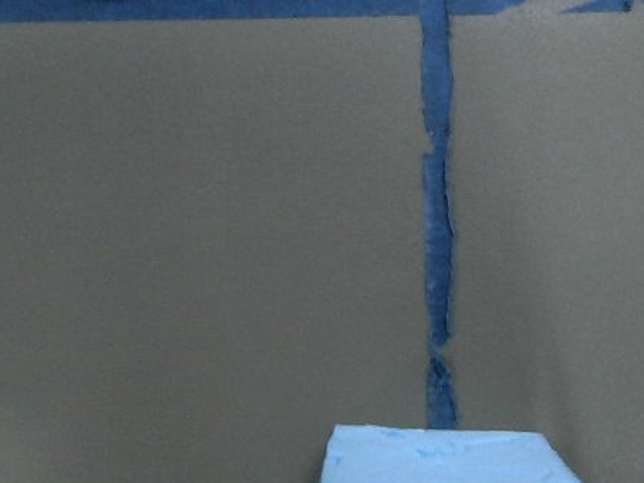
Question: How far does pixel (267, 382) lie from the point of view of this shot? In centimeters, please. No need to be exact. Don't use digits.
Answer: twenty centimetres

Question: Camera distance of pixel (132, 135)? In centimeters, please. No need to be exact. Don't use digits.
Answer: twenty centimetres

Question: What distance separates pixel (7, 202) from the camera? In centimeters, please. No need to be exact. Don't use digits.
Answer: twenty-one centimetres

